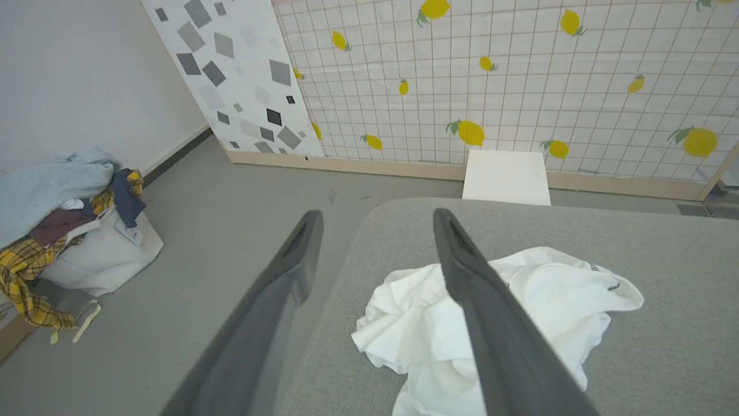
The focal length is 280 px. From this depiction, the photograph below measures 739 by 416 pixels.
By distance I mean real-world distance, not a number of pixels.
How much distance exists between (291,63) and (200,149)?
3.451 ft

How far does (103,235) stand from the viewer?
867 mm

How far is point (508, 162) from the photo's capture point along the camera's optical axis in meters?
0.868

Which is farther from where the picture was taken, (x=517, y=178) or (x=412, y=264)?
(x=517, y=178)

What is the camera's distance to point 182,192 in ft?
4.468

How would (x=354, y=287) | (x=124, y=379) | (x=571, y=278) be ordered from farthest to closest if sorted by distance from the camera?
(x=124, y=379), (x=354, y=287), (x=571, y=278)

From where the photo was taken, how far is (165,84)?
1.429 meters

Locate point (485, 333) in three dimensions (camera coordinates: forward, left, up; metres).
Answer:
(0.066, -0.028, -0.033)

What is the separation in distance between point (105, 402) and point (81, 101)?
115.2 cm

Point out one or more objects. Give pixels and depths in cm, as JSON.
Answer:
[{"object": "garment", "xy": [536, 288], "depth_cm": 26.4}, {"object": "rigid white box", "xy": [507, 176], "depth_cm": 82.7}]

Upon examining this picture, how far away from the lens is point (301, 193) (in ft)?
3.873

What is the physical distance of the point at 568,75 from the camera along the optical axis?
0.710m

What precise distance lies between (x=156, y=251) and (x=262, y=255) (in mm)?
451

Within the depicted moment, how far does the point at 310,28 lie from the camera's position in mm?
838

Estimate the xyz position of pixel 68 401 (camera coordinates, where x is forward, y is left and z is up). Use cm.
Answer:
(70.8, 82.1, -56.7)

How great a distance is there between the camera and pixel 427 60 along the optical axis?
31.48 inches

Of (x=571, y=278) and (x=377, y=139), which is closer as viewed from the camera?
(x=571, y=278)

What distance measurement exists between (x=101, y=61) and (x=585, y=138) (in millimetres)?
1860
